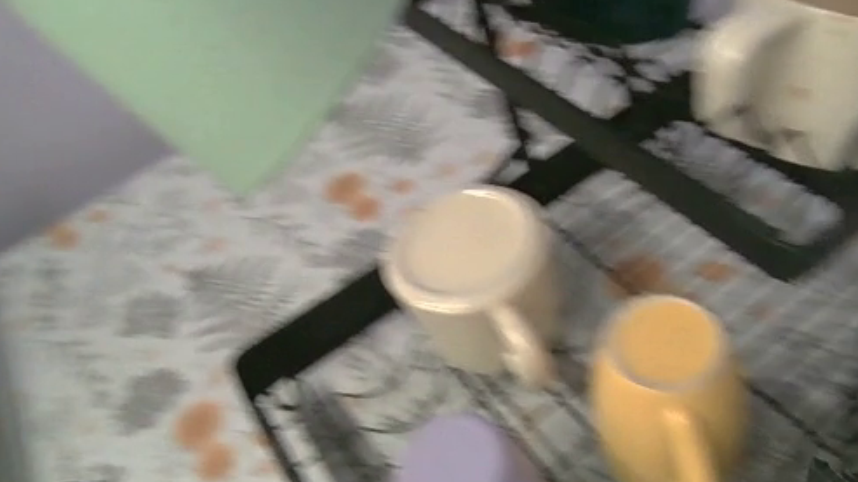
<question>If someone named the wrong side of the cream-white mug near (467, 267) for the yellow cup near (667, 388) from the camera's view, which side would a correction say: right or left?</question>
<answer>Right</answer>
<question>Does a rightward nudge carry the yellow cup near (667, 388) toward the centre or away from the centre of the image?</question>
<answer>Away from the centre</answer>
